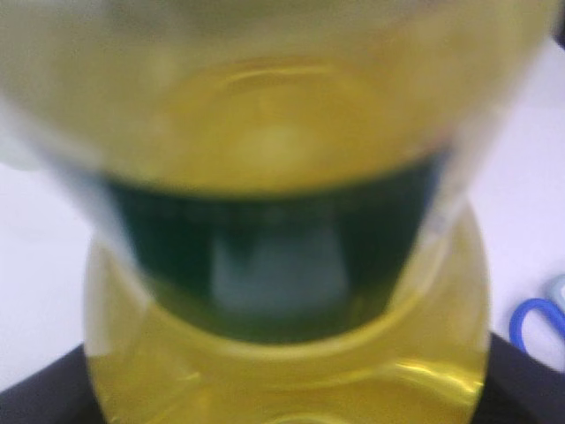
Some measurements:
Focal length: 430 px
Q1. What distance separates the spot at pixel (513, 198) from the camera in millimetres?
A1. 205 mm

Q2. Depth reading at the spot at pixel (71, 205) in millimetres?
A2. 224 mm

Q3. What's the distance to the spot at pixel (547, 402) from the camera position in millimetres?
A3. 66 mm

